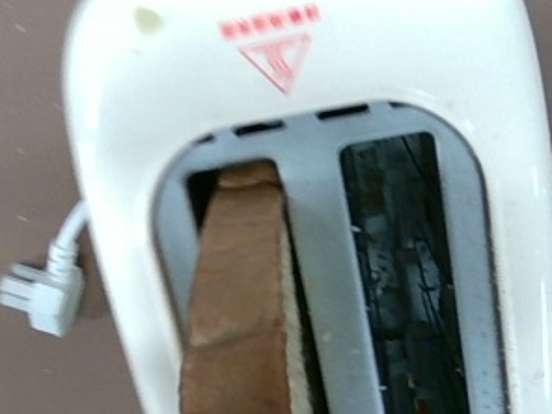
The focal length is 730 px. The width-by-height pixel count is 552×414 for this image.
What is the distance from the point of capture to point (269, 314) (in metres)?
0.147

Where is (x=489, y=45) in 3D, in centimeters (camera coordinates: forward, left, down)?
(17.7, -5.2, -3.9)

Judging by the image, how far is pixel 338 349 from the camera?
210 millimetres

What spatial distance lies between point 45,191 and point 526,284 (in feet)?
0.829

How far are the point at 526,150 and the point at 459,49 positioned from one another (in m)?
0.032

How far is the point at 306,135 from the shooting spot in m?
0.190

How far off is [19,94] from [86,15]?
18.5 centimetres

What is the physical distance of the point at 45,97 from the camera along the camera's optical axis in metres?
0.351

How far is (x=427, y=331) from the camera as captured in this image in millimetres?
211

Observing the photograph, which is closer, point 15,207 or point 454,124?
point 454,124

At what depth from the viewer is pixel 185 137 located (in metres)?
0.187

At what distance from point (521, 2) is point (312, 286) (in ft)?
0.303

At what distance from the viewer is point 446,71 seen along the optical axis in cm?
17.8

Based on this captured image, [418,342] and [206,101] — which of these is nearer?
[206,101]

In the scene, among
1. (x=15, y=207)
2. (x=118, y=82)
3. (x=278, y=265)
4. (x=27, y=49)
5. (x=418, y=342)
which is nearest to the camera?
(x=278, y=265)

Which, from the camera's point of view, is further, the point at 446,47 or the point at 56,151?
the point at 56,151

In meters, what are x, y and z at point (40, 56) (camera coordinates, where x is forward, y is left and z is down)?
(0.345, 0.111, -0.071)

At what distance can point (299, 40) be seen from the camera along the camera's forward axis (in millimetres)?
177

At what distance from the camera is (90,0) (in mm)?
183

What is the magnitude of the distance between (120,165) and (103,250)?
0.088 ft

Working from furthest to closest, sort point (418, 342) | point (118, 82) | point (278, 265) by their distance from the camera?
1. point (418, 342)
2. point (118, 82)
3. point (278, 265)

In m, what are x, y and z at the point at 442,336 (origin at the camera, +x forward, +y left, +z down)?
(0.210, -0.049, 0.038)

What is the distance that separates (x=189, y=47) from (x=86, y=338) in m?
0.251
